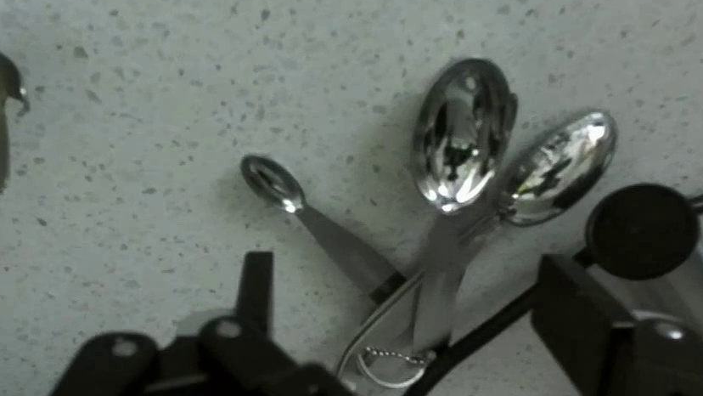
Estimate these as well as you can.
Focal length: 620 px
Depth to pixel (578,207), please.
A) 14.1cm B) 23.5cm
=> B) 23.5cm
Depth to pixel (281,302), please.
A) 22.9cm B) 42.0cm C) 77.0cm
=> A) 22.9cm
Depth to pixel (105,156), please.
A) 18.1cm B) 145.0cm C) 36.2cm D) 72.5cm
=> A) 18.1cm
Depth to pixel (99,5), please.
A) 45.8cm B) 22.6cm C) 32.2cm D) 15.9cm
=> D) 15.9cm
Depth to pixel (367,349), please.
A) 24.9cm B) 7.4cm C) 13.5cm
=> A) 24.9cm
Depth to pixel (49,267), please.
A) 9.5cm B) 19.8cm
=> B) 19.8cm
